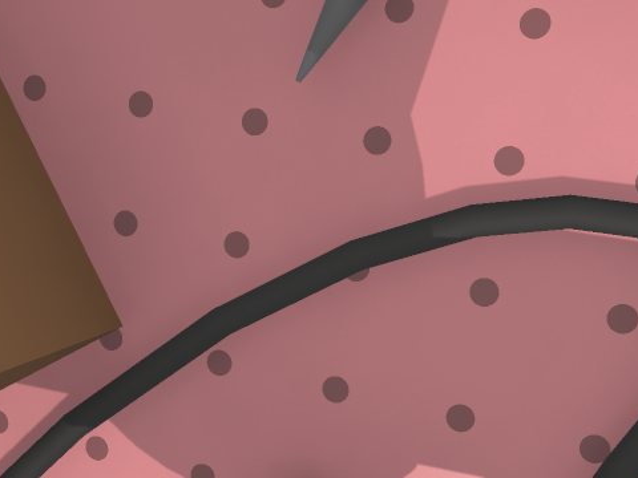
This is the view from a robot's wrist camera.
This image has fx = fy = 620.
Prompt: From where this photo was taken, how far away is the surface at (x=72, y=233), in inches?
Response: Approximately 6.0 in.

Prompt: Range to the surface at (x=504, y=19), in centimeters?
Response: Approximately 12.7 cm.

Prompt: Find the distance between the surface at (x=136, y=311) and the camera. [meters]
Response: Approximately 0.152 m.

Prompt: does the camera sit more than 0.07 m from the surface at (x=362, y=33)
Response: Yes.

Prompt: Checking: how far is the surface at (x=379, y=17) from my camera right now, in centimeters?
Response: Approximately 13.3 cm.

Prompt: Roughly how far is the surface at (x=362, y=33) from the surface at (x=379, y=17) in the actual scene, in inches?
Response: Approximately 0.2 in.

